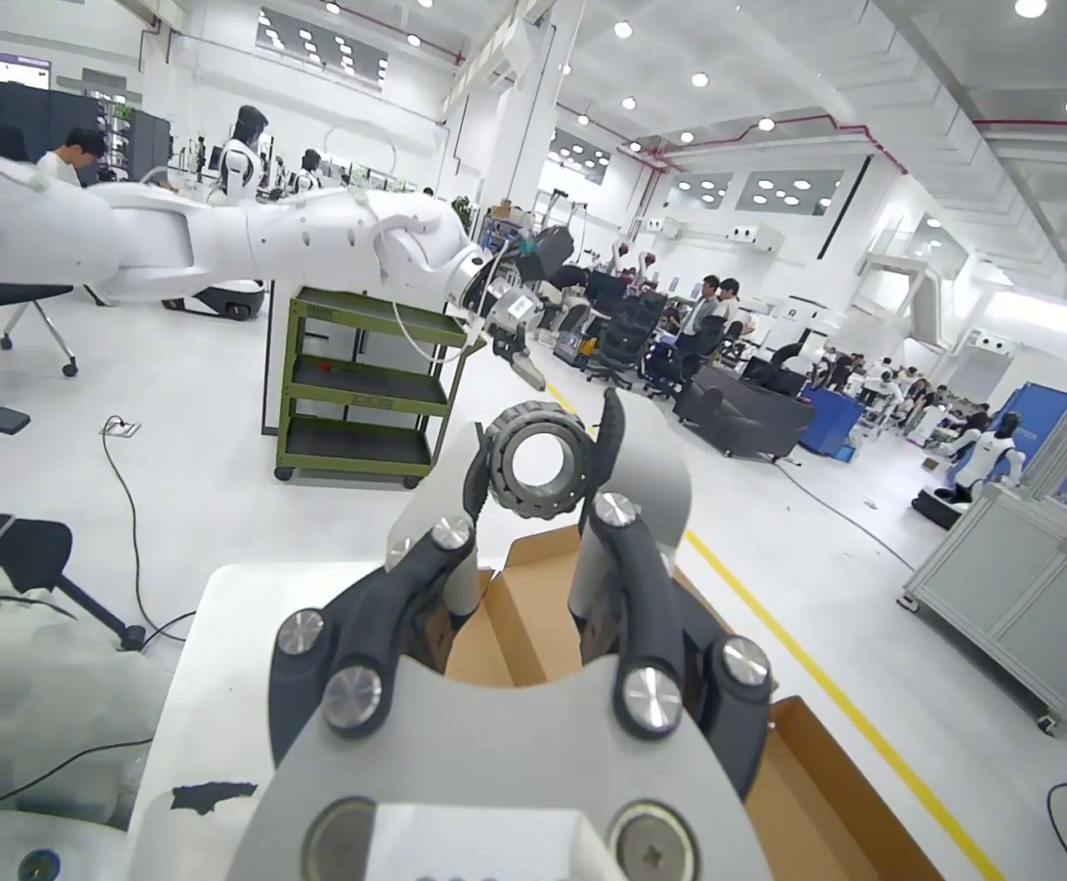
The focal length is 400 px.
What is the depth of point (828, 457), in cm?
406.4
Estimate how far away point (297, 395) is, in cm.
142.8
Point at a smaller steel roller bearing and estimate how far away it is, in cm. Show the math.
Pixel: (528, 503)
Edges: (539, 401), (539, 517)
Size in pixels = 517 - 401 = 116 px
Actual size ≈ 3.6 cm
Depth = focal length × actual size / size in pixels = 400 × 3.6 / 116 = 12.4 cm
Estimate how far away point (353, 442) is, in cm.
171.5
